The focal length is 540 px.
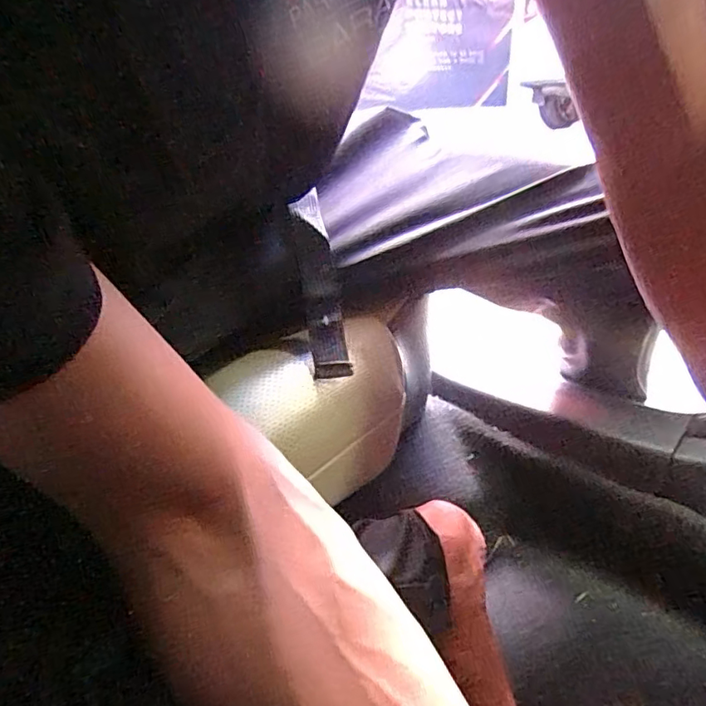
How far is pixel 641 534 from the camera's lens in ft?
1.712

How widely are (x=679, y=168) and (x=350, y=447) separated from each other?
0.839 ft

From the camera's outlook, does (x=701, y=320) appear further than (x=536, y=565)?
No

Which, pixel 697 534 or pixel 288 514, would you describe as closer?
pixel 288 514

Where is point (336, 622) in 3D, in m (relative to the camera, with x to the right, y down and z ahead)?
(-0.006, 0.102, 0.205)

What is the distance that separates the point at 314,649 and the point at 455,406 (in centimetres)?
45.2

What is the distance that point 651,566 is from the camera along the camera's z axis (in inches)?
20.48

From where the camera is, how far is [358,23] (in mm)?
246

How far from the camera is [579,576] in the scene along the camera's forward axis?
1.819 ft

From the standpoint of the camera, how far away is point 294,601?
0.662 feet

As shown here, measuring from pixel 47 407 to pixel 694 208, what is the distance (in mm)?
317

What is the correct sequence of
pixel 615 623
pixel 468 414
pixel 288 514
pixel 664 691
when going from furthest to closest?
pixel 468 414 > pixel 615 623 > pixel 664 691 > pixel 288 514

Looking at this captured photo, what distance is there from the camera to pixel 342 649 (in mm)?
200

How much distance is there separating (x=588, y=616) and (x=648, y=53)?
49.1 centimetres

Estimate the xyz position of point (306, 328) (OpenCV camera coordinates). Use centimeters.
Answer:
(-3.1, -1.7, 36.9)

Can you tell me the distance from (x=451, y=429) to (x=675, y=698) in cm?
30.0

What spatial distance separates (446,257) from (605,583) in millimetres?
369

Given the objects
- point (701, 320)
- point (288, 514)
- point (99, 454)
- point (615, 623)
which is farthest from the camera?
point (615, 623)

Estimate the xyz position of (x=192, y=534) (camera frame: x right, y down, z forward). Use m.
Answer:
(-0.059, 0.066, 0.198)

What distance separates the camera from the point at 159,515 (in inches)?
7.72

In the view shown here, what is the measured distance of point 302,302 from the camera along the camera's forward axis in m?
0.371

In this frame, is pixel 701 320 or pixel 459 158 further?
pixel 459 158

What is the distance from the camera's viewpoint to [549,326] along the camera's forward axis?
76.4 cm
